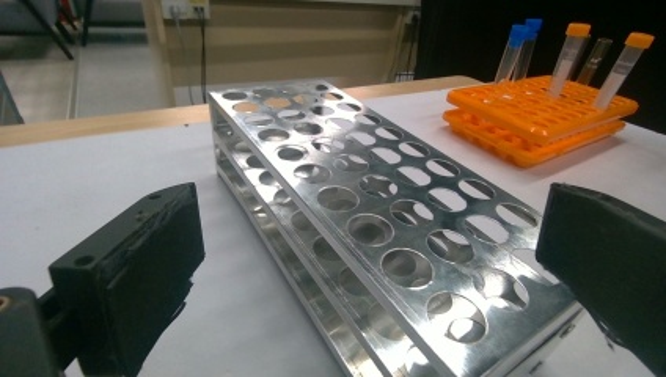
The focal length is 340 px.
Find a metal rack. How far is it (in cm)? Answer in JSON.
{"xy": [406, 234], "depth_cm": 13.8}
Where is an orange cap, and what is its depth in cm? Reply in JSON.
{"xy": [640, 40], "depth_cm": 35.3}
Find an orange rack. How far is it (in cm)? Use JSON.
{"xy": [525, 124], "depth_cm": 33.6}
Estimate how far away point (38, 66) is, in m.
2.461
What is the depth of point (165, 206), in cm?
7.7
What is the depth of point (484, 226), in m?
0.148
